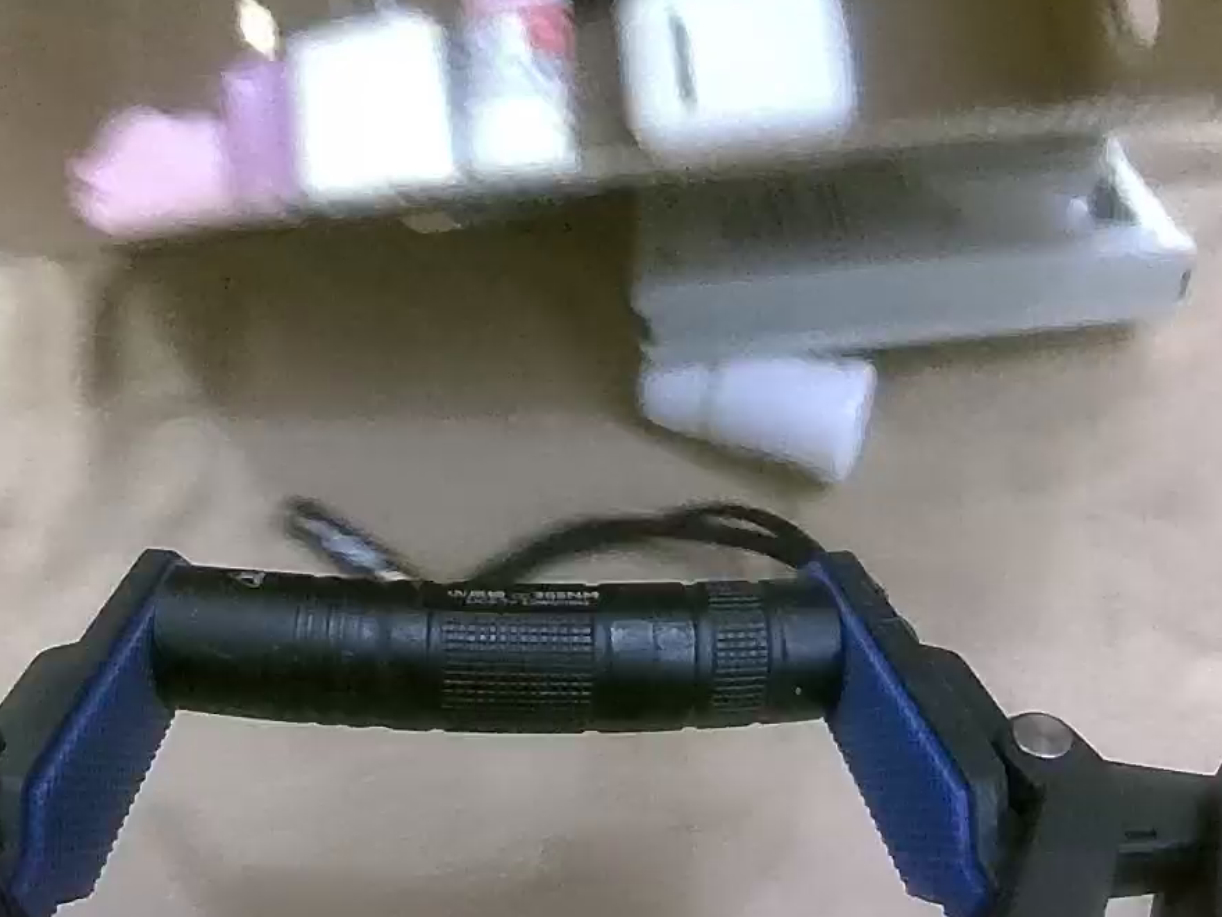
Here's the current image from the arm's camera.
To reach the black flashlight, the small white bottle would have to move horizontally in the image, toward the left.
toward the black flashlight, the camera-relative depth direction for the long white box near column 911, row 260: closer
Left/right direction to push the long white box near column 911, row 260 to the black flashlight: left.
toward the black flashlight, the camera-relative depth direction for the small white bottle: closer
The vertical direction in the picture that takes the black flashlight to the long white box near column 911, row 260 is up.
The way the long white box near column 911, row 260 must go, vertically in the frame, to land at the small white bottle is down.
